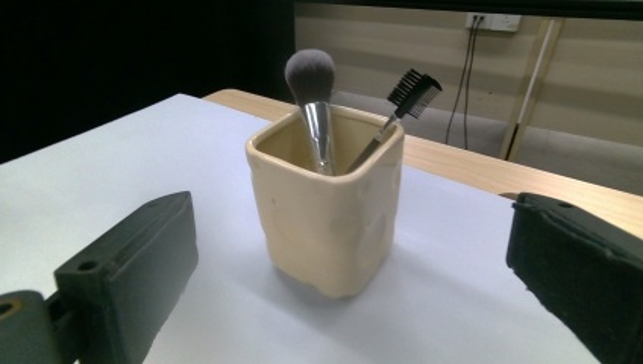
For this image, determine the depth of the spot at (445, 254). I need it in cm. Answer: I'd estimate 26.1 centimetres.
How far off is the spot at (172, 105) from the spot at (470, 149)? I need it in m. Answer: The distance is about 1.316 metres.
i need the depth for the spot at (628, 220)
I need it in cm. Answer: 30.8 centimetres.
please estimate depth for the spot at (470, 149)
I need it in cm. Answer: About 148.2 centimetres.
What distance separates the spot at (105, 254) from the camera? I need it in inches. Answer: That's 2.4 inches.
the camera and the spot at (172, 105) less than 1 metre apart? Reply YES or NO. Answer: YES
